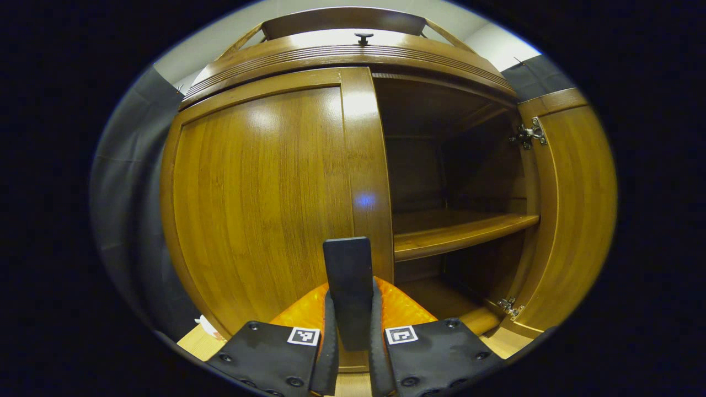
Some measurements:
The surface at (209,170) is at a depth of fourteen centimetres.
Looking through the camera, the surface at (399,110) is about twenty-eight centimetres away.
Measured in 3D, the distance from the surface at (209,170) to the surface at (399,110) is thirty-two centimetres.
The picture puts the surface at (325,195) at a depth of fifteen centimetres.
The distance separating the surface at (424,124) and the surface at (325,195) is roughly thirty-five centimetres.
